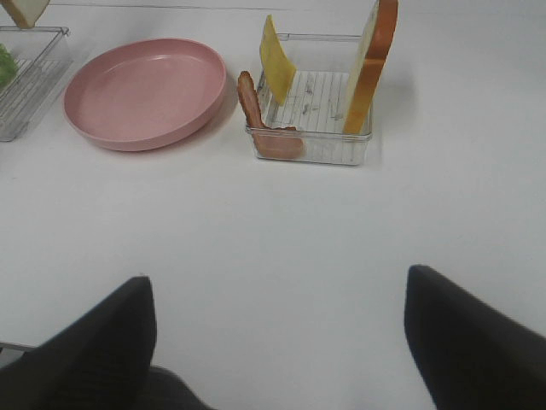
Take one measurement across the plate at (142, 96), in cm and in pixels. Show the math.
Real span: about 19.9 cm
Edge pixels: (65, 113), (225, 77)
Apparent span = sqrt((225 - 65)^2 + (113 - 77)^2) = 164 px
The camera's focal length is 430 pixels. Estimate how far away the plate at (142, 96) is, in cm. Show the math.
Distance from the camera = focal length * real span / apparent span = 430 * 19.9 / 164 = 52.2 cm
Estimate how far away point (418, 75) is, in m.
0.563
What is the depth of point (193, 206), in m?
0.446
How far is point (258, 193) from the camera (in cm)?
45.1
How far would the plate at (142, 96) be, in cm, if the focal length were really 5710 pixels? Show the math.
Distance from the camera = focal length * real span / apparent span = 5710 * 19.9 / 164 = 692.9 cm
